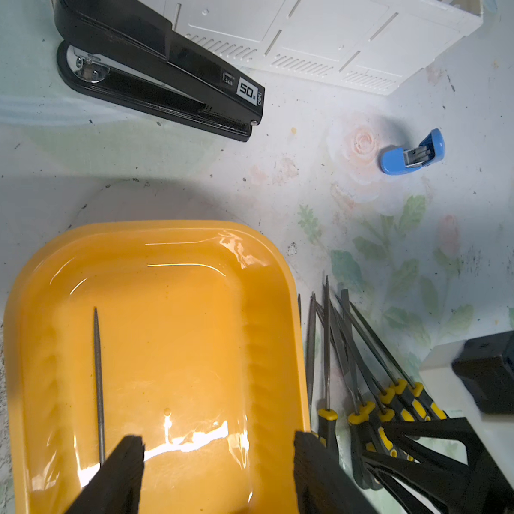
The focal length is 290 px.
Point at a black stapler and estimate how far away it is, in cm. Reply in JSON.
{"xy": [157, 67], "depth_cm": 18.7}
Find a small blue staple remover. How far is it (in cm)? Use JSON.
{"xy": [412, 153], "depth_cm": 30.7}
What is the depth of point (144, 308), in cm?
21.9
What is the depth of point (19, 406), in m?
0.14
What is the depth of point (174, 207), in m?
0.23
